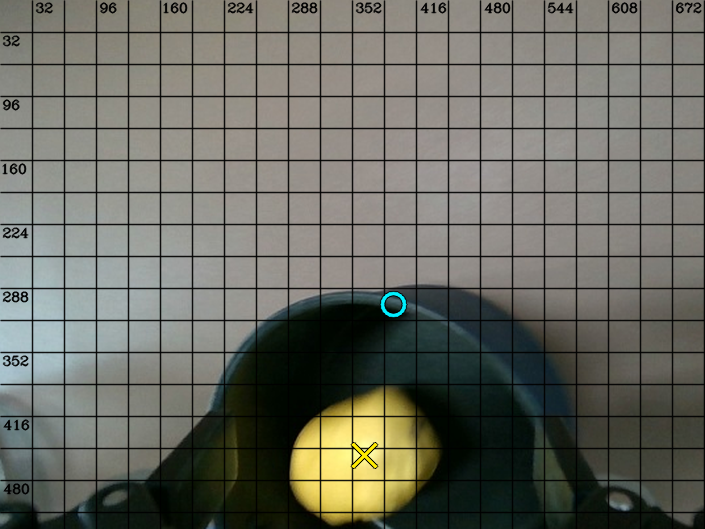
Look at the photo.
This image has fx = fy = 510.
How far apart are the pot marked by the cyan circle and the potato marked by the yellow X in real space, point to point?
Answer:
Close to 3.3 inches.
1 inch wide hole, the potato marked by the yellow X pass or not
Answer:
no
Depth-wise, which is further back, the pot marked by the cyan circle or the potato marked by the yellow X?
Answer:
The potato is more distant.
